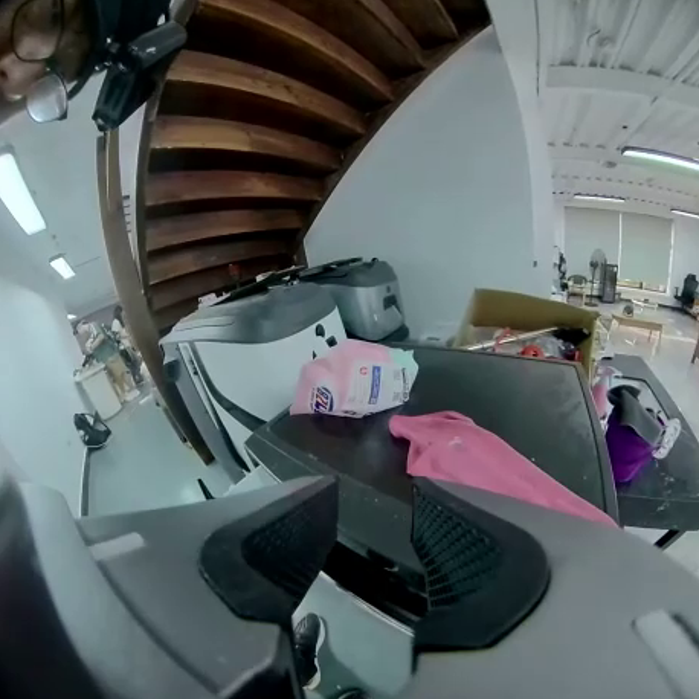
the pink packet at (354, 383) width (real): 13 cm
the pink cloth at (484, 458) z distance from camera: 28 cm
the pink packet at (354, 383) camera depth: 37 cm
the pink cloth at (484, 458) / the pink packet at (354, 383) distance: 22 cm
